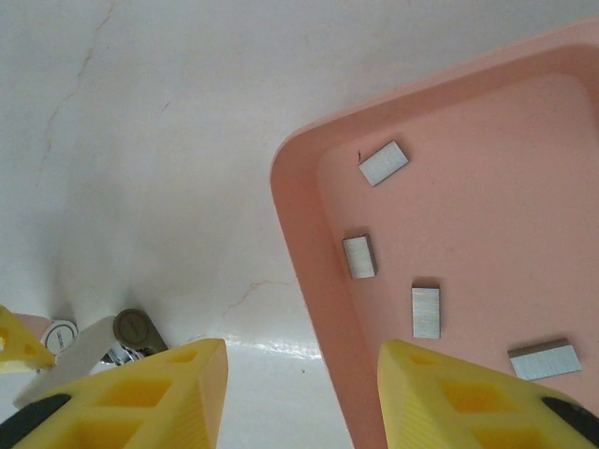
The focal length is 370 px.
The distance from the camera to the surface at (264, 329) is 0.209 m.
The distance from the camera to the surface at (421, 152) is 0.165 m.
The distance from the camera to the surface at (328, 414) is 0.206 m.
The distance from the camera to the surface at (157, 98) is 0.204 m.
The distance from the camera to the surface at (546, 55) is 0.122 m.
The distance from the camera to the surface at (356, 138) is 0.172 m.
